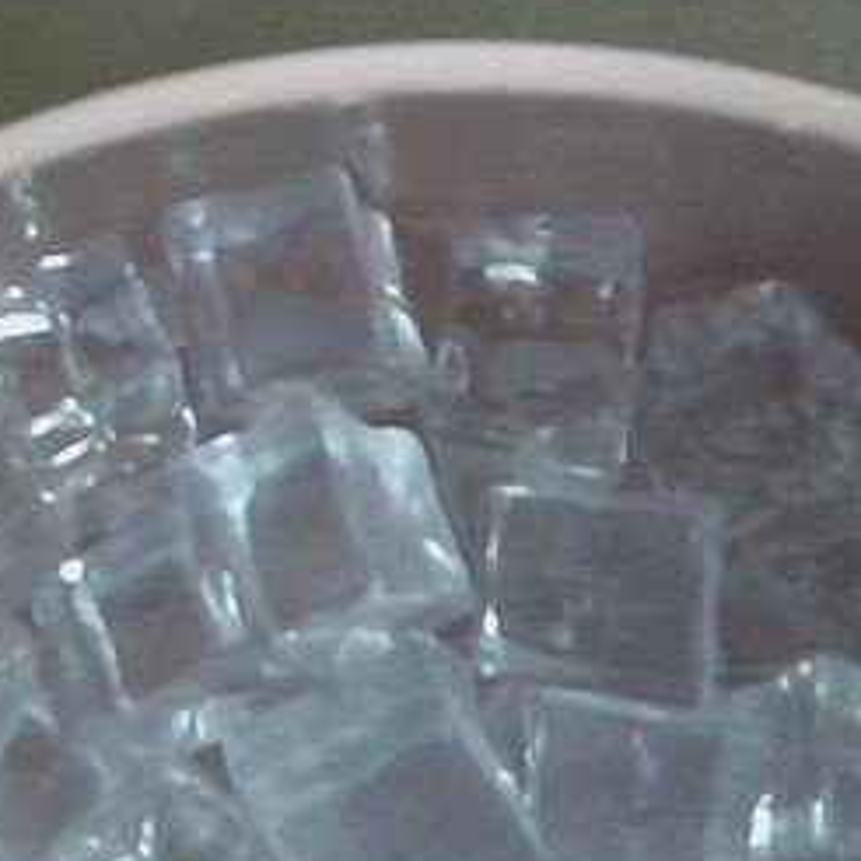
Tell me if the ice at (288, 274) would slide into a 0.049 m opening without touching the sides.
yes
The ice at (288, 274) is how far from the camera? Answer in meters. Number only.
0.164
